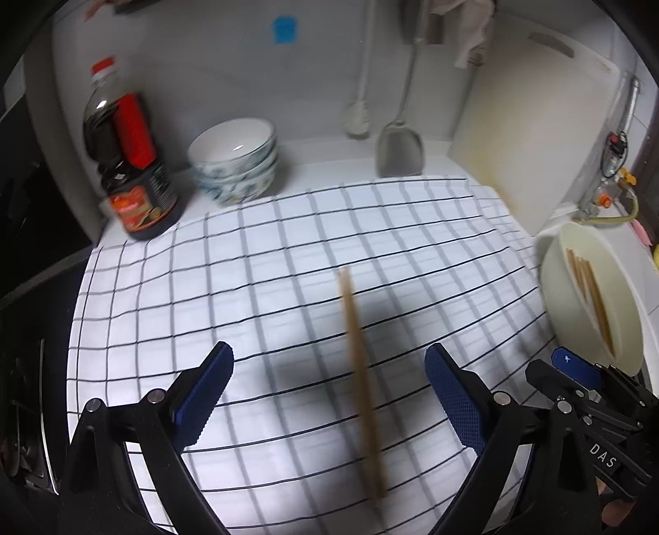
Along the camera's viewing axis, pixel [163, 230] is 294 millimetres out.
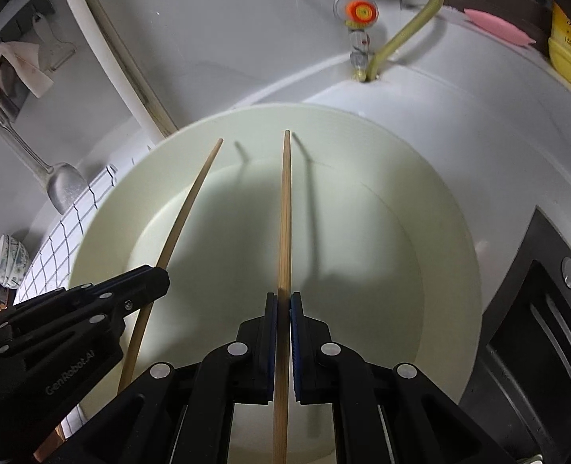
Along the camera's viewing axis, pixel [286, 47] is 252 millimetres out.
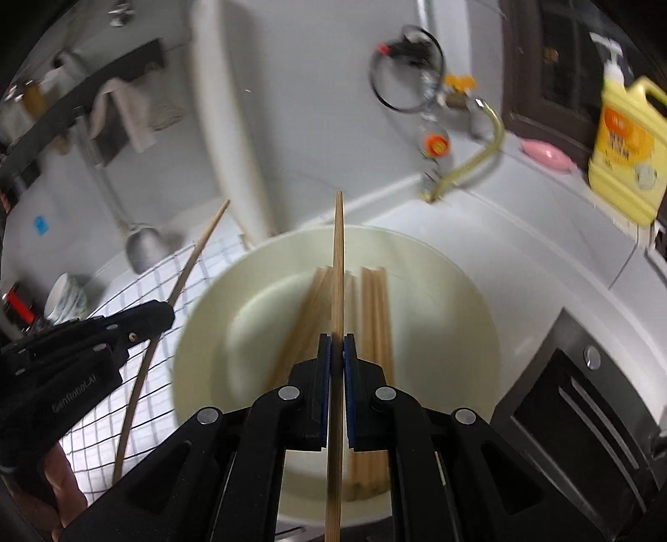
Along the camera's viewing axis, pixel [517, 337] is 248 millimetres out.
